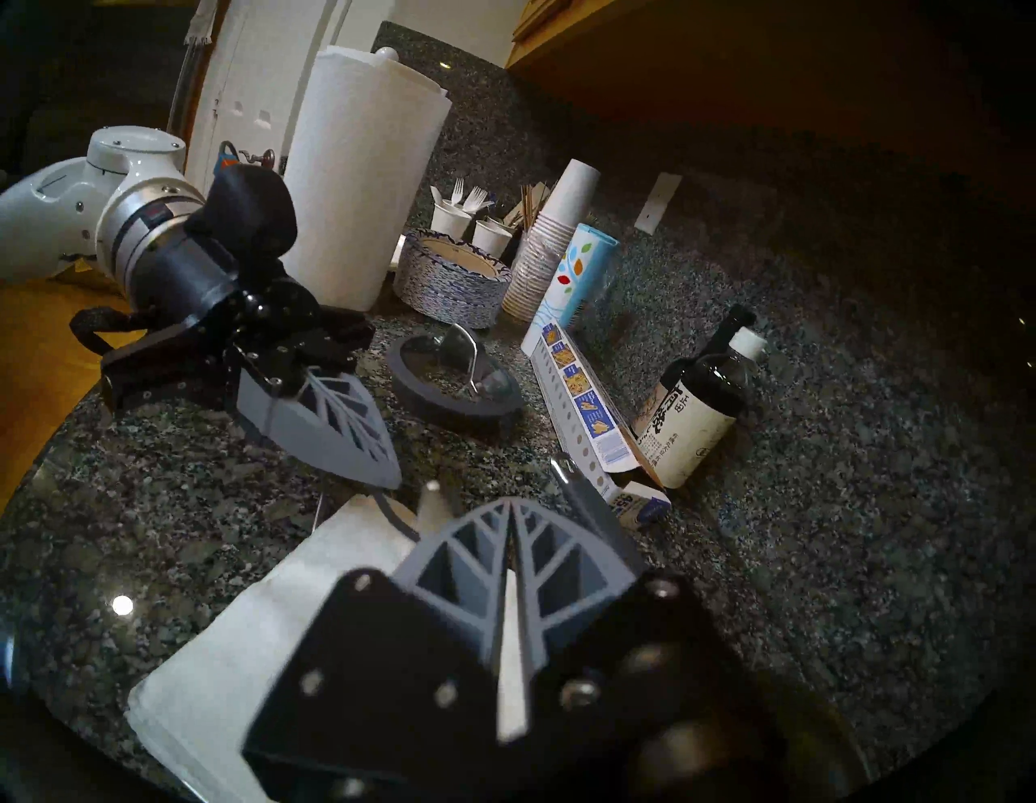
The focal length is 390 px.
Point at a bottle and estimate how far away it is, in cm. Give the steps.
Position in the image: (706, 397)
Edges: (675, 384), (730, 424)
Apparent size = sqrt((730 - 675)^2 + (424 - 384)^2) = 68 px
Actual size: about 6.6 cm
Depth = focal length * actual size / apparent size = 390 * 6.6 / 68 = 37.9 cm
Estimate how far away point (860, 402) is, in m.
0.322
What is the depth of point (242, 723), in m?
0.114
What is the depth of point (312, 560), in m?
0.184
